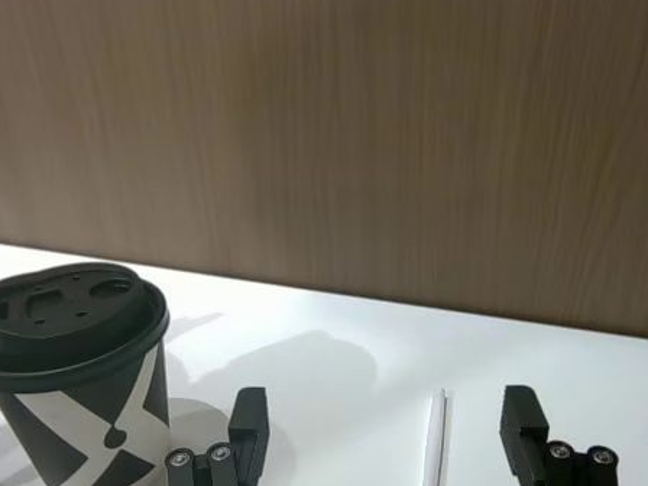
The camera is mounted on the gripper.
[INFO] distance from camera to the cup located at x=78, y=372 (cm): 23.5
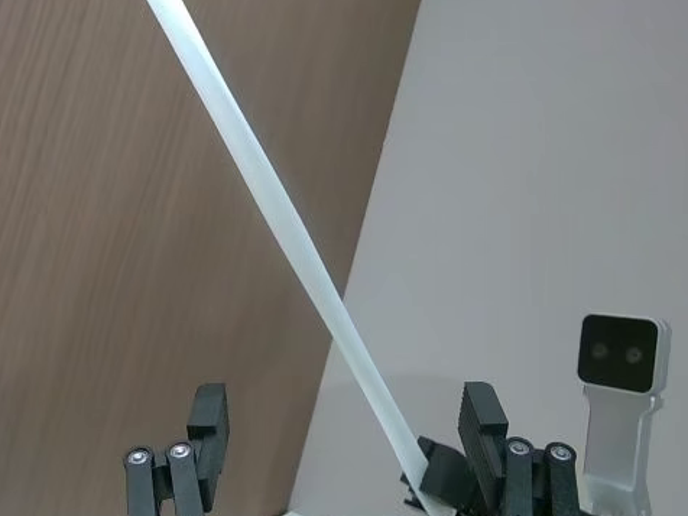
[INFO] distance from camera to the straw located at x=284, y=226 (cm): 15.2
